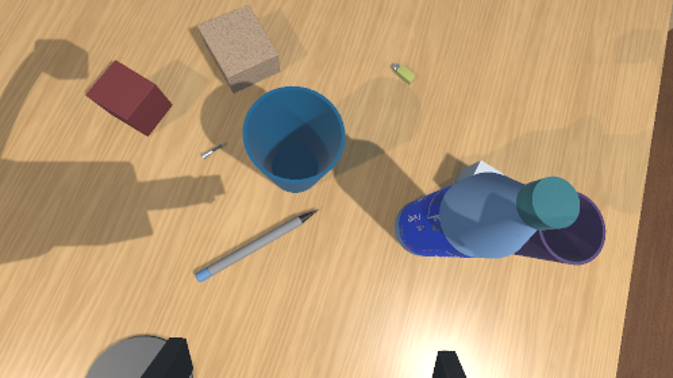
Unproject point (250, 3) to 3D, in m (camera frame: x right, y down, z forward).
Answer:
(-0.104, -0.225, 0.391)

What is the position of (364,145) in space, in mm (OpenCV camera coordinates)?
(33, -51, 373)

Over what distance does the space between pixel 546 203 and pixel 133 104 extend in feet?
1.150

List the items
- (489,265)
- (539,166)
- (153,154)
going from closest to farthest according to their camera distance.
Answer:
(153,154), (489,265), (539,166)

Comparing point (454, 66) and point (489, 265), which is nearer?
point (489, 265)

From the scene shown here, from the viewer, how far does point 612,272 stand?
15.05 inches

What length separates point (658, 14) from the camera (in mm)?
476

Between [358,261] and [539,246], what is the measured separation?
0.177 metres

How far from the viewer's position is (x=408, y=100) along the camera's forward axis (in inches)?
15.47

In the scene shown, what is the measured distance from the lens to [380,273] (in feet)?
1.132

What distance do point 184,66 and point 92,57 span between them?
9.7cm

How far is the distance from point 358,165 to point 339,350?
0.207 meters

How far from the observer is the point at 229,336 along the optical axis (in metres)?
0.312

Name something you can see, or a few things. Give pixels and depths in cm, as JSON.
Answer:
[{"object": "plug", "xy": [404, 73], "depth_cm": 39.1}, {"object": "block", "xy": [130, 97], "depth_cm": 30.4}, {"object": "pen", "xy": [252, 247], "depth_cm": 32.2}, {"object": "bottle", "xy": [484, 216], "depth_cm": 20.7}, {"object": "cup", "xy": [293, 137], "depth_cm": 33.9}, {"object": "box", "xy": [239, 47], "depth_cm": 34.0}]

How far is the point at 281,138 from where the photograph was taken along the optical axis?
334 mm

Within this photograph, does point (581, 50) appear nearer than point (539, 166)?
No

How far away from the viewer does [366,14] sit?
410mm

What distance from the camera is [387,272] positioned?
34.6cm
